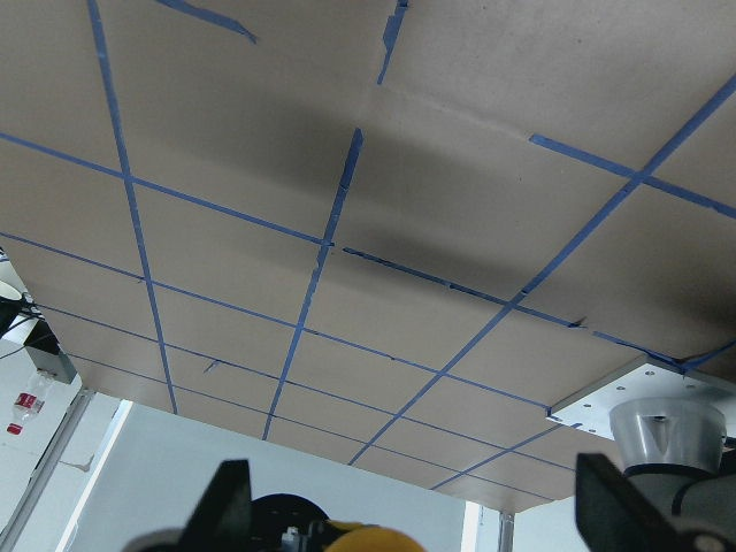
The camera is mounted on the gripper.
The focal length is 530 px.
Judging by eye, the point at (105, 29) is 45 centimetres from the camera.
Along the camera's viewing axis, the point at (120, 296) is 89 centimetres out.
The point at (296, 265) lies at a distance from the point at (155, 441) of about 115 centimetres.
Out of the point at (155, 422) and the point at (296, 265), closest to the camera is the point at (296, 265).
The photo places the point at (92, 395) at a depth of 149 centimetres.
The camera's distance to the point at (155, 441) comes out to 158 centimetres.
